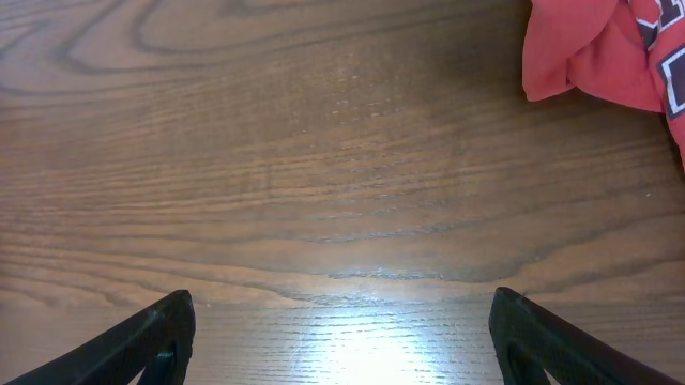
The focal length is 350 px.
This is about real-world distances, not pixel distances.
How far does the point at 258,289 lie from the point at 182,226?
0.087 m

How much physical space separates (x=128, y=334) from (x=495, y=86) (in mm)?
232

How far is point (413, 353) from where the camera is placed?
0.778 feet

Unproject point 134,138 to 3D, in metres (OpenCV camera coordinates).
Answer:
(-0.185, -0.048, 0.312)

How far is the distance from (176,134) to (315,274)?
0.170 m

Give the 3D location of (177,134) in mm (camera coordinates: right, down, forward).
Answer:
(-140, -49, 298)

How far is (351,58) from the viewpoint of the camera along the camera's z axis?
0.253 metres

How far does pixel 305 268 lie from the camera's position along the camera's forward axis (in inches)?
10.30

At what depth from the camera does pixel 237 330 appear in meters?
0.278

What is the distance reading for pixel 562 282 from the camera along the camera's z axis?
0.693 feet

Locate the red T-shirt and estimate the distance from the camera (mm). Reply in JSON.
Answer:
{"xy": [583, 54], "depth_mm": 189}

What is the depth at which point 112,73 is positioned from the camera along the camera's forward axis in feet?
1.051

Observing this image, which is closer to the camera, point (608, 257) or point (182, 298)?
point (182, 298)

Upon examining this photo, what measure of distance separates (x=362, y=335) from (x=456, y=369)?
0.217ft

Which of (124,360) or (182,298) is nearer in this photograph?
(124,360)

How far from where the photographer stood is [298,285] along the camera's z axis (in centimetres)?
26.3

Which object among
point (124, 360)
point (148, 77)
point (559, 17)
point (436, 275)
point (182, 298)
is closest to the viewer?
point (124, 360)

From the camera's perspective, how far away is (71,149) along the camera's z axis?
0.335 meters
